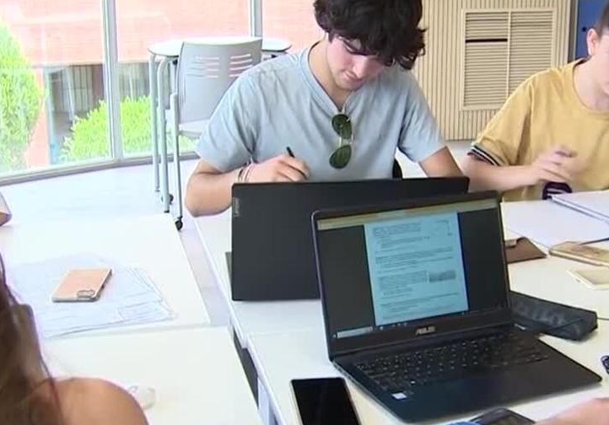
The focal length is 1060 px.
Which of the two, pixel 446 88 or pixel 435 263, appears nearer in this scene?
pixel 435 263

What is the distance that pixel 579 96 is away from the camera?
300 cm

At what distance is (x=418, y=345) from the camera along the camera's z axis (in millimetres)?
1812

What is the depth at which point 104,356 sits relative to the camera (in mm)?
1900

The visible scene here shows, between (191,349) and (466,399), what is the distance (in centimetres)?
55

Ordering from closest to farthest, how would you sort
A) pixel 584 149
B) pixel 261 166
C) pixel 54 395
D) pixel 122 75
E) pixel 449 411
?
pixel 54 395 → pixel 449 411 → pixel 261 166 → pixel 584 149 → pixel 122 75

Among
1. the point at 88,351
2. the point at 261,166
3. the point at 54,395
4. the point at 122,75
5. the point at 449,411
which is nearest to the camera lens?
the point at 54,395

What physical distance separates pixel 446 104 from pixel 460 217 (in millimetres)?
5186

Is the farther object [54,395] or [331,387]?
[331,387]

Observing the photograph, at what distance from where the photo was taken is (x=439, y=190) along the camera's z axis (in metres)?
2.11

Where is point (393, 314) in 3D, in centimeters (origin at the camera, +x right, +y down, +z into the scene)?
(15, 18, 181)

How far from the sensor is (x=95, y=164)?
6.50 meters

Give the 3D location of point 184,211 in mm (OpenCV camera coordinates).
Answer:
(-626, -6, 5565)

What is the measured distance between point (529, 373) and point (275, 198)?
614 mm

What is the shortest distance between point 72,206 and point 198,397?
407 centimetres

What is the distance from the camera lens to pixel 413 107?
8.96 feet

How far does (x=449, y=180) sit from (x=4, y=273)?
1.28 meters

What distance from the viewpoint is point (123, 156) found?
664cm

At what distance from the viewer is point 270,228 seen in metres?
2.07

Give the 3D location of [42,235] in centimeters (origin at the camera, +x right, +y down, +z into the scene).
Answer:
(-63, 6, 258)

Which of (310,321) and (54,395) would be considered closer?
(54,395)

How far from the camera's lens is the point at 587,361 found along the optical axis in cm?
181

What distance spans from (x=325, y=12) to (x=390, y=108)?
0.34 meters
